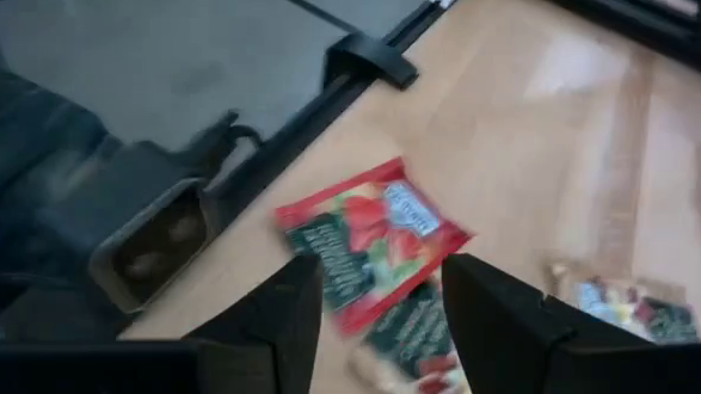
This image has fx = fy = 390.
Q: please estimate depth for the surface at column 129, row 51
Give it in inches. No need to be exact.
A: about 53 in
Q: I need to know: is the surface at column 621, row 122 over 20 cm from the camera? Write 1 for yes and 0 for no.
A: 1
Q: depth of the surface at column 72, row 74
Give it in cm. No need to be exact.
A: about 122 cm
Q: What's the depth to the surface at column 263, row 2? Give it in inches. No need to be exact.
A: about 67 in
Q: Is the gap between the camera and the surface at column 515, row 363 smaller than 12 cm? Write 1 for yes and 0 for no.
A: 1
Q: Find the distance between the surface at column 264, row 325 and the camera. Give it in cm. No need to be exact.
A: about 6 cm
